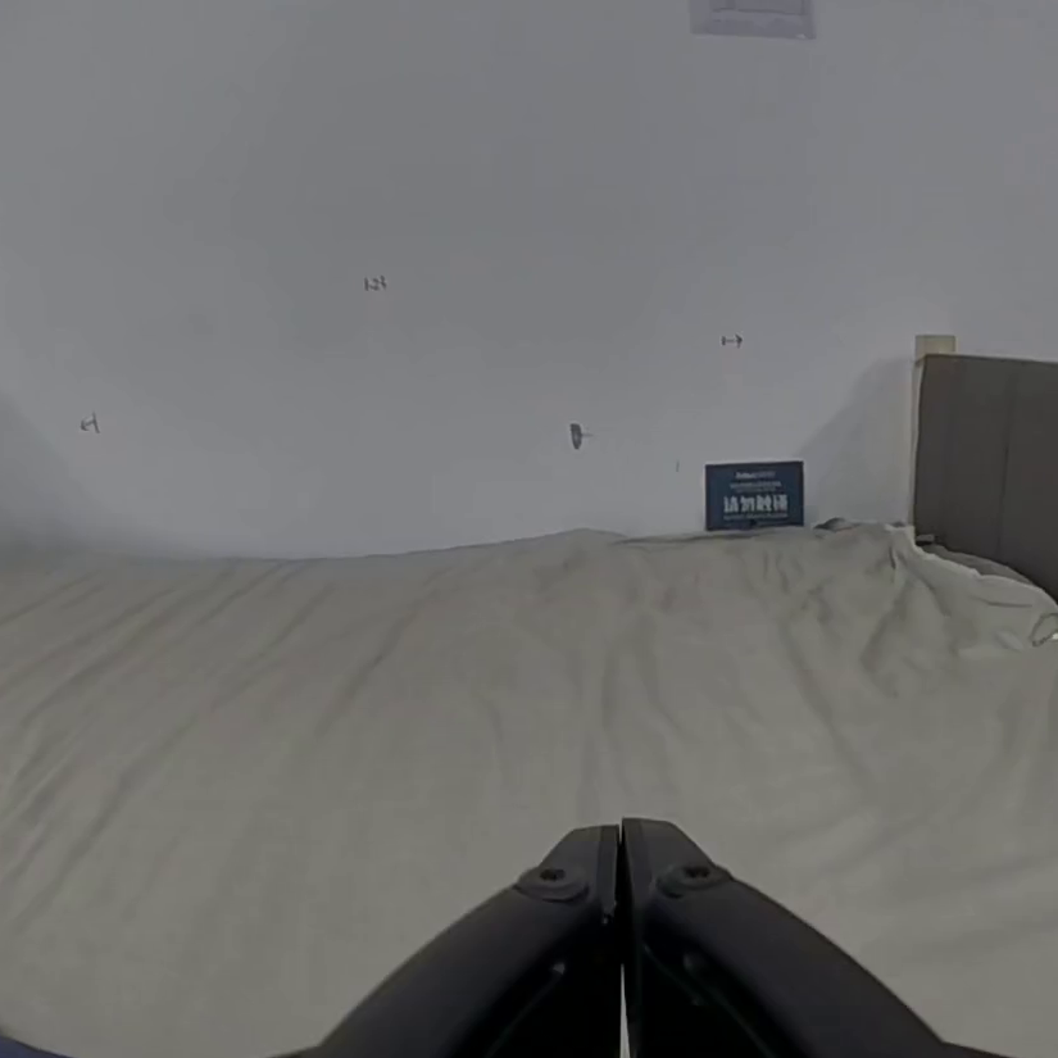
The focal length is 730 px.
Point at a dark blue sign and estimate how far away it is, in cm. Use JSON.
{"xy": [741, 495], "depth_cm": 127.8}
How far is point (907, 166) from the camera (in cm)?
115.9
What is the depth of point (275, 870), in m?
0.42
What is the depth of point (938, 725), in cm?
57.1
